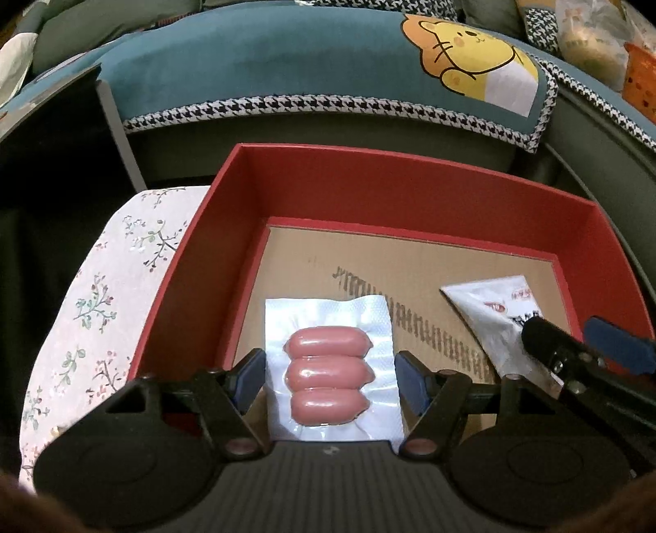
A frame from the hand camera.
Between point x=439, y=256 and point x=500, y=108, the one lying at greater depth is point x=500, y=108.
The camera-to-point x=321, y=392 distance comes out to 13.1 cm.
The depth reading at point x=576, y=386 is 7.1 cm.
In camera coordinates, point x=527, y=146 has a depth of 38.9 cm.
